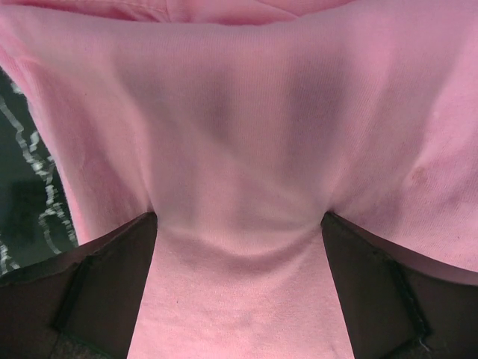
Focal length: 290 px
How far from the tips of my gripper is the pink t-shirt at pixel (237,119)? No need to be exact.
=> The pink t-shirt is located 5 cm from the end effector's fingertips.
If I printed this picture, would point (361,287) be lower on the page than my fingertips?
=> Yes.
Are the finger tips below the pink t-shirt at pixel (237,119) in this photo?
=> Yes.
